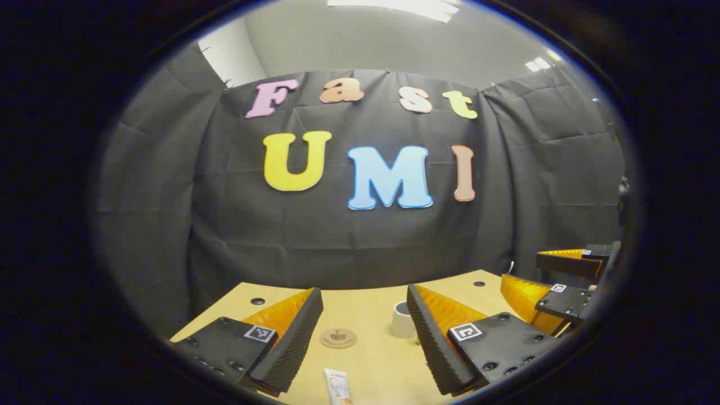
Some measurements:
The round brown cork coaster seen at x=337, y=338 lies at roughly 39.2cm from the camera.
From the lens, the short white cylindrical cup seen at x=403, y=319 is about 36.5cm away.
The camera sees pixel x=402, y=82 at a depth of 84.8cm.
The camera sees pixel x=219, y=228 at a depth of 76.0cm.
